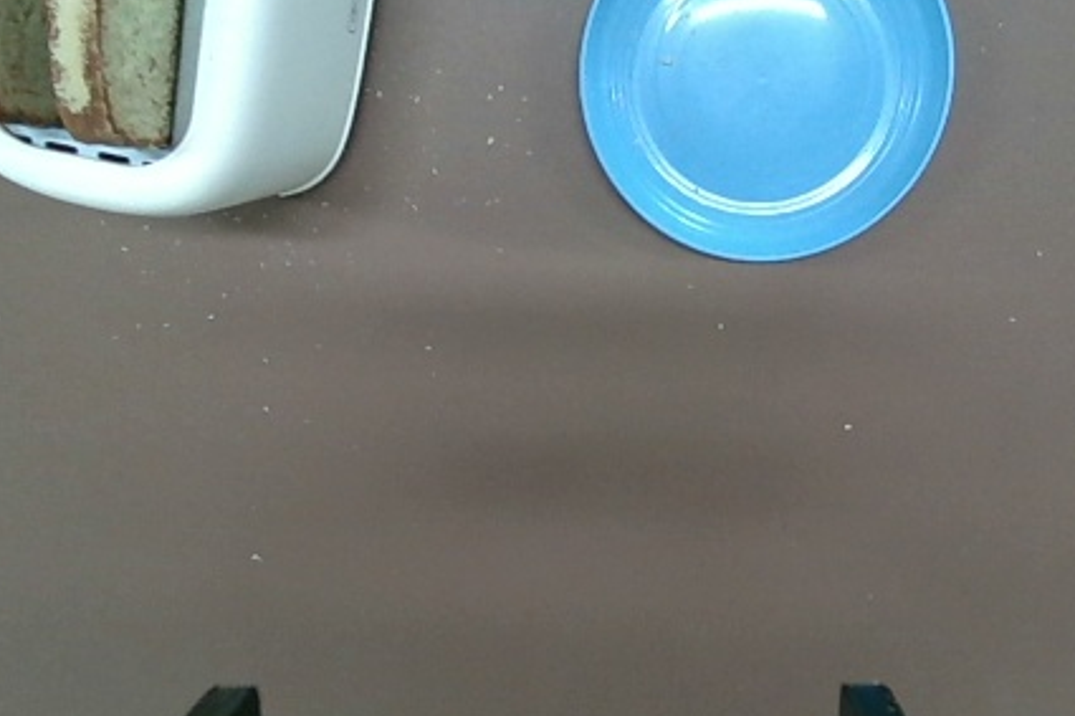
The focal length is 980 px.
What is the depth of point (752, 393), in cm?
58.8
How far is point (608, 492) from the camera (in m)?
0.61
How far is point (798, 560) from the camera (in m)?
0.61
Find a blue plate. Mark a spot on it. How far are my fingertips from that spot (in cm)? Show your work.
Where the fingertips would meet: pixel (553, 706), depth ~ 16.4 cm
Blue plate: pixel (767, 59), depth ~ 53.4 cm
Forward = object depth - fingertip depth = 53.4 - 16.4 = 37.0 cm
Right of the fingertips ~ 9.3 cm
Down from the fingertips ~ -21.3 cm
Distance = sqrt(forward**2 + right**2 + down**2) = sqrt(37.0**2 + 9.3**2 + (-21.3)**2) = 43.7 cm
